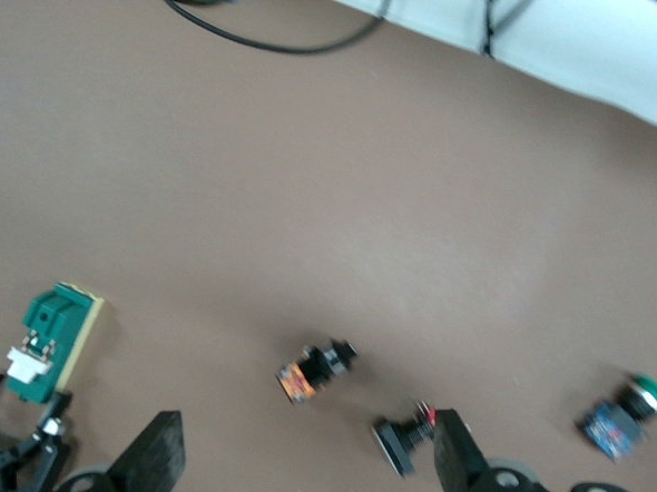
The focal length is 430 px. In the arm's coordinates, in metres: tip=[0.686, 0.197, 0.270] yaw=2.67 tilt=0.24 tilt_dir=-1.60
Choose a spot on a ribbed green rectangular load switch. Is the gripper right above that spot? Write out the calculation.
Ribbed green rectangular load switch: pixel (60, 316)
Spot straight below the gripper: (351, 356)
Offset right in the picture: about -0.287 m
Offset up in the picture: about 0.041 m
Picture right, in the arm's axes = (cos(yaw), sin(yaw)) = (cos(2.67), sin(2.67)) = (-0.891, 0.454)
Picture up, in the arm's axes = (-sin(yaw), cos(yaw)) = (-0.454, -0.891)
Move = offset right * picture right + offset up * picture up = -0.287 * (-0.891, 0.454) + 0.041 * (-0.454, -0.891) = (0.237, -0.167) m
New position = tip + move = (0.686, 0.197) + (0.237, -0.167) = (0.923, 0.030) m
Length of the move = sqrt(0.237^2 + (-0.167)^2) = 0.290 m
Lined up (within 0.02 m)? 0.290 >= 0.02, so no
